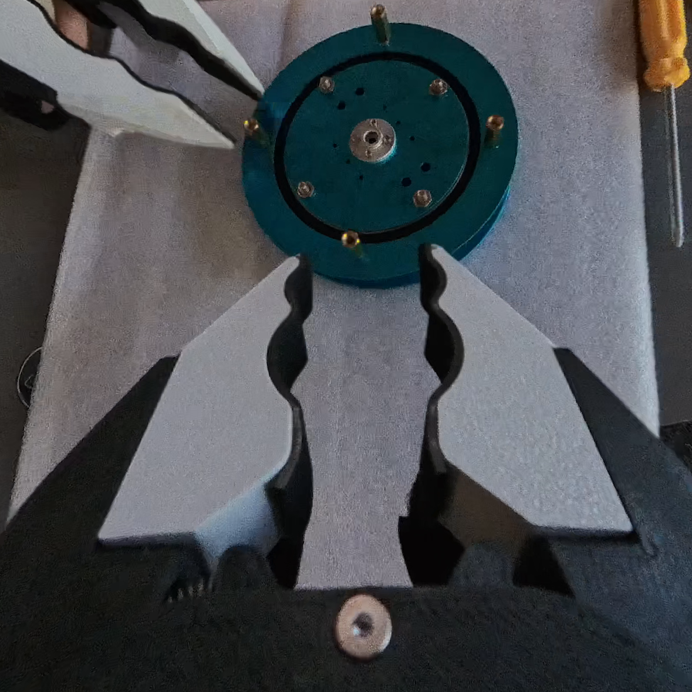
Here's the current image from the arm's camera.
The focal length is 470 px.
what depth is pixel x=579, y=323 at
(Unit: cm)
19.1 centimeters.
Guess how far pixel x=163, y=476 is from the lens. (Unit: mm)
75 millimeters.
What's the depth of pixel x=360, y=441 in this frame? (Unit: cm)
20.6 centimeters.
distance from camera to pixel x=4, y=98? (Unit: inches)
7.9 inches.
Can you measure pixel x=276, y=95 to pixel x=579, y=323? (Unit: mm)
168 millimeters.
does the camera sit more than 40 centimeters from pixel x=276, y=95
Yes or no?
No.
